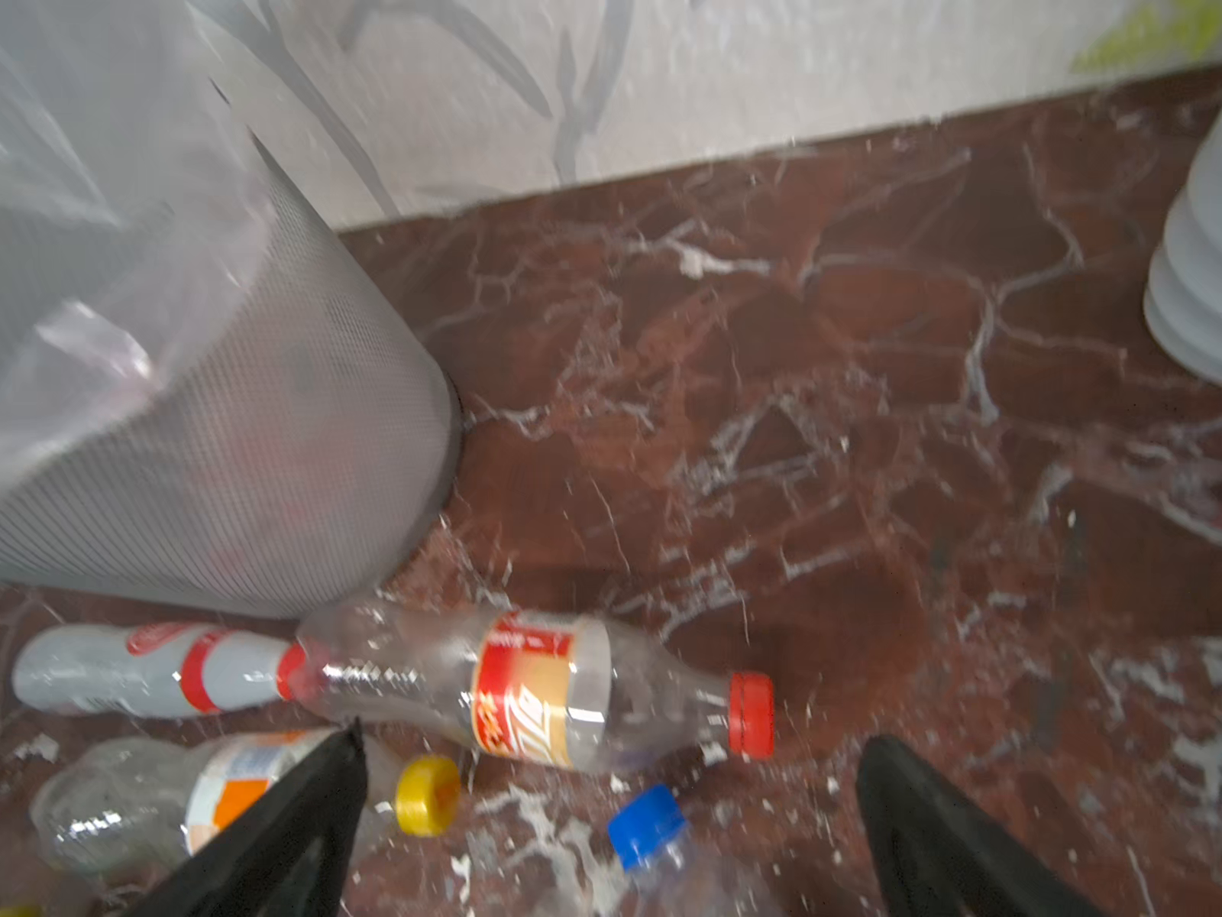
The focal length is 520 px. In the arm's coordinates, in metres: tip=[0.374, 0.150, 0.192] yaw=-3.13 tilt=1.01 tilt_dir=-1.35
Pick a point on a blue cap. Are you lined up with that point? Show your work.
Blue cap: pixel (651, 823)
Spot straight below the gripper: (721, 763)
Offset right in the image ≈ -0.024 m
Offset up in the image ≈ -0.020 m
Image right, in the arm's axes = (cos(yaw), sin(yaw)) = (cos(-3.13), sin(-3.13)) = (-1.000, -0.012)
Image up, in the arm's axes = (-sin(yaw), cos(yaw)) = (0.012, -1.000)
Move = offset right × image right + offset up × image up = -0.024 × (-1.000, -0.012) + (-0.020) × (0.012, -1.000) = (0.024, 0.020) m
Target = tip + move = (0.374, 0.150) + (0.024, 0.020) = (0.398, 0.170) m
Distance to move = √(0.024² + 0.020²) = 0.031 m
Lined up (within 0.02 m)? 0.031 ≥ 0.02, so no
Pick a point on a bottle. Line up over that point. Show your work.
Bottle: pixel (147, 797)
Spot straight below the gripper: (721, 763)
Offset right in the image ≈ -0.294 m
Offset up in the image ≈ -0.012 m
Image right, in the arm's axes = (cos(yaw), sin(yaw)) = (cos(-3.13), sin(-3.13)) = (-1.000, -0.012)
Image up, in the arm's axes = (-sin(yaw), cos(yaw)) = (0.012, -1.000)
Move = offset right × image right + offset up × image up = -0.294 × (-1.000, -0.012) + (-0.012) × (0.012, -1.000) = (0.294, 0.016) m
Target = tip + move = (0.374, 0.150) + (0.294, 0.016) = (0.668, 0.166) m
Distance to move = √(0.294² + 0.016²) = 0.294 m
Already lined up (within 0.02 m)? 0.294 ≥ 0.02, so no
